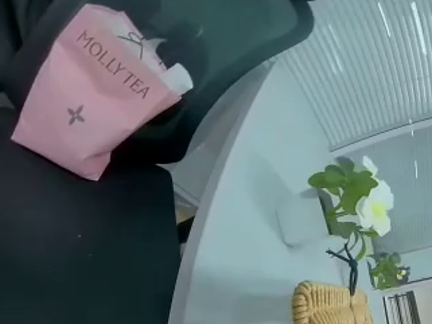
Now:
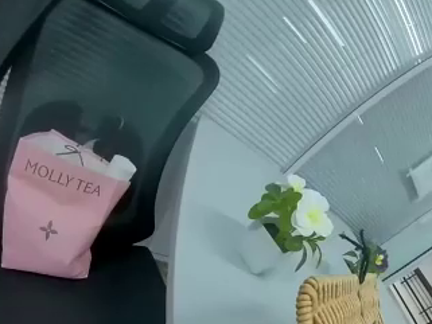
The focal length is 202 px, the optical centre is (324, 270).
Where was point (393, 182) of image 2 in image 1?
[426, 203]
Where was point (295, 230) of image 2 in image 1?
[352, 216]
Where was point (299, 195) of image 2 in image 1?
[374, 182]
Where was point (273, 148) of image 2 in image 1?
[331, 123]
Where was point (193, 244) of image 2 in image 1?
[237, 186]
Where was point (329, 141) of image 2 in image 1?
[386, 139]
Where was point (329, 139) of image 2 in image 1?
[388, 137]
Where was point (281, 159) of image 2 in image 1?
[334, 137]
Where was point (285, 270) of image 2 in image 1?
[311, 251]
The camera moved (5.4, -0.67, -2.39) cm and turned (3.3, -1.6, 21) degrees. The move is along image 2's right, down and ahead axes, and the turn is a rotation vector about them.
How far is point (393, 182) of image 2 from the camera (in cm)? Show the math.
In image 1: (426, 203)
Lens distortion: too large to triangulate
Estimated depth: about 114.3 cm
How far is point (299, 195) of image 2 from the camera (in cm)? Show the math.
In image 1: (374, 182)
Lens distortion: too large to triangulate
Estimated depth: about 23.1 cm
